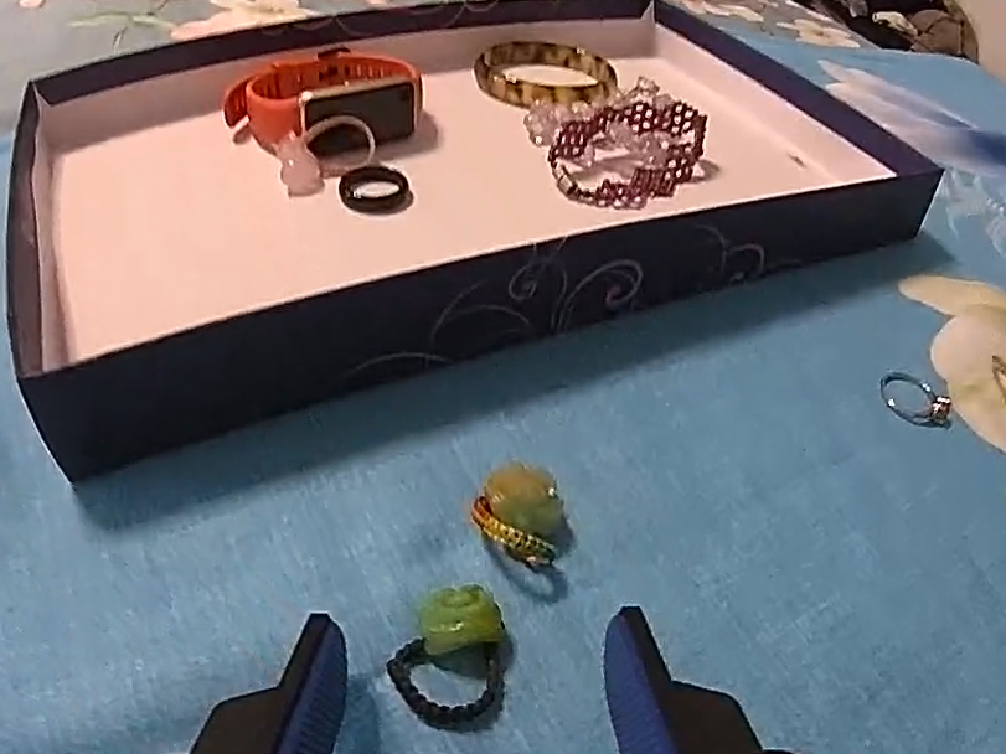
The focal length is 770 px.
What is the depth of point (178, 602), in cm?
13.9
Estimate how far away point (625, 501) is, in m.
0.164
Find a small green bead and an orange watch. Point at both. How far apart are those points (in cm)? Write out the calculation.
Small green bead: pixel (455, 620), depth: about 13.4 cm
Orange watch: pixel (256, 99), depth: about 24.1 cm
Difference across the image: about 16.7 cm
Depth difference = 24.1 - 13.4 = 10.7 cm
Straight-line distance = sqrt(difference across the image^2 + depth difference^2) = sqrt(16.7^2 + 10.7^2) = 19.8 cm
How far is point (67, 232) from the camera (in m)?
0.218
